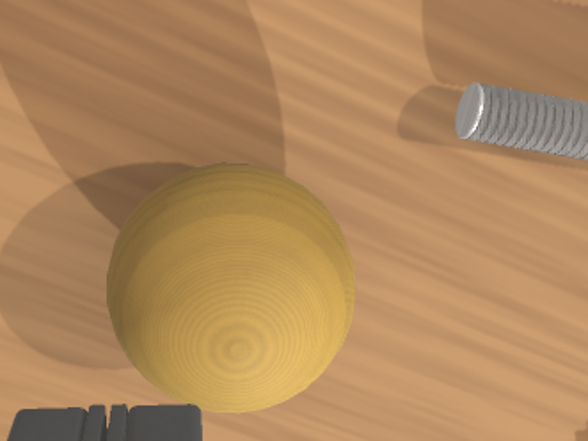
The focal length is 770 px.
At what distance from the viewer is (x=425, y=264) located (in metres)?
0.248

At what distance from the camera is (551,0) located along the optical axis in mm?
224

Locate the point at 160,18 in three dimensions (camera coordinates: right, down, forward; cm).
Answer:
(-3.7, -5.5, 21.1)

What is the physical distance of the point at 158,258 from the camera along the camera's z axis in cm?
17.7

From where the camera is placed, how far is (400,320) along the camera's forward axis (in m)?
0.255

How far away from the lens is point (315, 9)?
216 millimetres

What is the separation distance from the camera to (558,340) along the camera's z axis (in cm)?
26.5

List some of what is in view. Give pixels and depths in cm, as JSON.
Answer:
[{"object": "ball", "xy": [231, 287], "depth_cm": 17.3}]

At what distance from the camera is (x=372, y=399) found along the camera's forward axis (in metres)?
0.265

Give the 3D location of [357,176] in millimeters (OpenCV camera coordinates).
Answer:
(19, -13, 235)

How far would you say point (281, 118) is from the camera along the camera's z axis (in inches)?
8.88
